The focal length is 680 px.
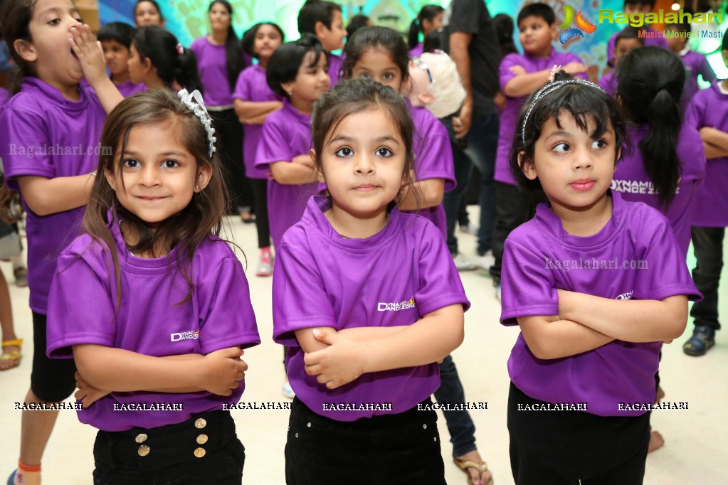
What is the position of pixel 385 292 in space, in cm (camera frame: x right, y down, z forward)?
(4, 10, 132)

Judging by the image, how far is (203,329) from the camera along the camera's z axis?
131 centimetres

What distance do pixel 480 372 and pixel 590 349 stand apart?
4.72ft

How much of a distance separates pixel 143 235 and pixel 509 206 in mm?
2548

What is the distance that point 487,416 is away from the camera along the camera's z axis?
241 centimetres

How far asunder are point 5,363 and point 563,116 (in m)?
2.51

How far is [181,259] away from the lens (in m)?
1.32

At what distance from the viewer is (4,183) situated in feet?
5.96

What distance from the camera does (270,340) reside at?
3.09 m

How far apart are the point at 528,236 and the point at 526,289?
12cm

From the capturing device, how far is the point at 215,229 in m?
1.44

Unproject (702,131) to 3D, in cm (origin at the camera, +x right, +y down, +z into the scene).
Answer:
(128, -42, 256)

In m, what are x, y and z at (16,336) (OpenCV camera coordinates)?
(-1.60, 0.43, 3.13)

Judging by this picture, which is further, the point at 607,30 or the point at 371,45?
the point at 607,30

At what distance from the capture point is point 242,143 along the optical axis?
5406 millimetres

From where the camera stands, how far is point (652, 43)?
12.6ft

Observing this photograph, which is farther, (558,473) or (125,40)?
(125,40)

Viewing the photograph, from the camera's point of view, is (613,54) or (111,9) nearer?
(613,54)

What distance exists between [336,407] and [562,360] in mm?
468

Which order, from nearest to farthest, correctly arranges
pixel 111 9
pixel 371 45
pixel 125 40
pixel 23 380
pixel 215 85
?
pixel 371 45 < pixel 23 380 < pixel 125 40 < pixel 215 85 < pixel 111 9

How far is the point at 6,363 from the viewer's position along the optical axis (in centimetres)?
284

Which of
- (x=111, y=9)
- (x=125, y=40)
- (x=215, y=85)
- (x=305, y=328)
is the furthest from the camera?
(x=111, y=9)

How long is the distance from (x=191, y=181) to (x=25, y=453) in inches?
41.3
